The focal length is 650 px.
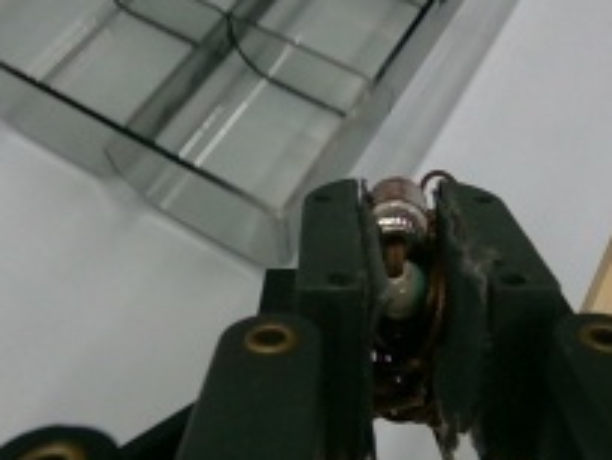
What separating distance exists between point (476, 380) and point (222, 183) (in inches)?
3.69

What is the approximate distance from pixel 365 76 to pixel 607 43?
0.10 metres

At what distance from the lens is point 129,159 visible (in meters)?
0.18

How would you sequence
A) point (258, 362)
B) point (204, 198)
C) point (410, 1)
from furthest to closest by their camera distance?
point (410, 1) → point (204, 198) → point (258, 362)

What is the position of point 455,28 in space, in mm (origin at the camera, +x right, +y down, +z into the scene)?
(57, -77, 238)

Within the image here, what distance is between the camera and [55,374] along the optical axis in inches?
7.29

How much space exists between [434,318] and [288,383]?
38 mm

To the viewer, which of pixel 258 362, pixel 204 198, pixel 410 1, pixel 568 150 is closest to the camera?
pixel 258 362

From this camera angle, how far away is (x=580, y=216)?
20.2 centimetres

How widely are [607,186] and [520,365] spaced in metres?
0.15

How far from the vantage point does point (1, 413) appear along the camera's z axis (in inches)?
7.12

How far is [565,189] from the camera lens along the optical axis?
20.6 cm

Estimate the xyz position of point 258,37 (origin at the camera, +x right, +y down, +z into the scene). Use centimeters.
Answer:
(-1.6, -6.8, 22.4)

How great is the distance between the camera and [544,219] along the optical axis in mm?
202

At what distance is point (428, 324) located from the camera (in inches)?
3.81

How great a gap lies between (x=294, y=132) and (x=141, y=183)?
53mm

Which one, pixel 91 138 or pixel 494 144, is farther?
pixel 494 144

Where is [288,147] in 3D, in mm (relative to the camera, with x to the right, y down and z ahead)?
(-6, -27, 214)

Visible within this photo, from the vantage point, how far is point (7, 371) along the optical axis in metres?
0.19

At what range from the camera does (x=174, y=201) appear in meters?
0.19

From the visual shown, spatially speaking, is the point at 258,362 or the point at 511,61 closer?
the point at 258,362

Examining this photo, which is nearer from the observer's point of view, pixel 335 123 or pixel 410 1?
pixel 335 123

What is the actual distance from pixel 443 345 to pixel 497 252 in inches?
0.70
